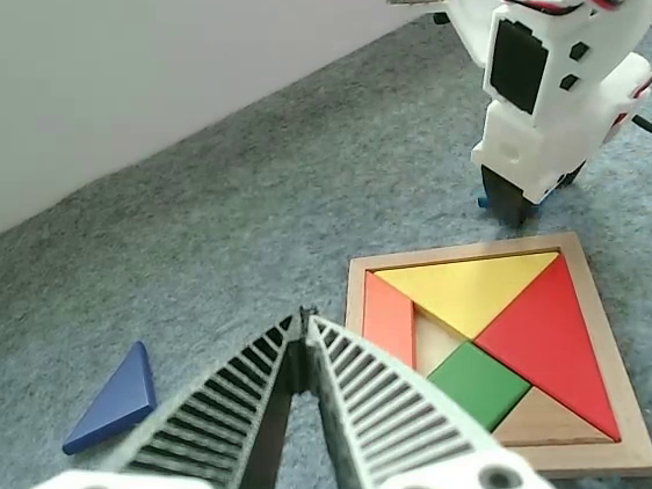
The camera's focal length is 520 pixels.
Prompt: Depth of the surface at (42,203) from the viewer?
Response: 45.0 cm

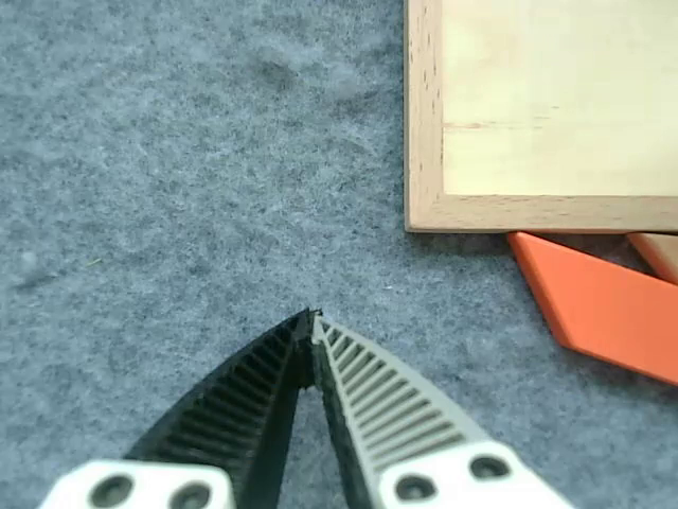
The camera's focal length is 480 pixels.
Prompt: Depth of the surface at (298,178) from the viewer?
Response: 13.7 cm

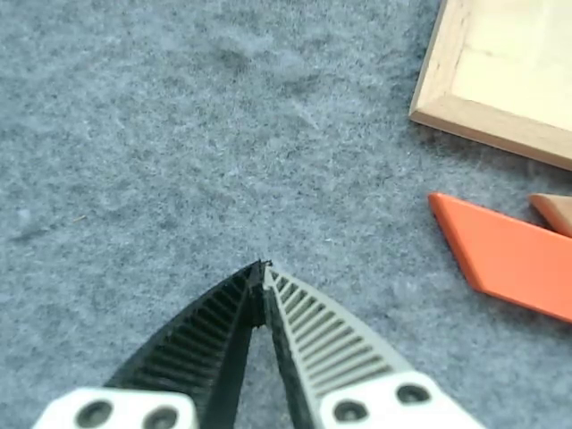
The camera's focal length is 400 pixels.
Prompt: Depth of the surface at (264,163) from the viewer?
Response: 13.7 cm

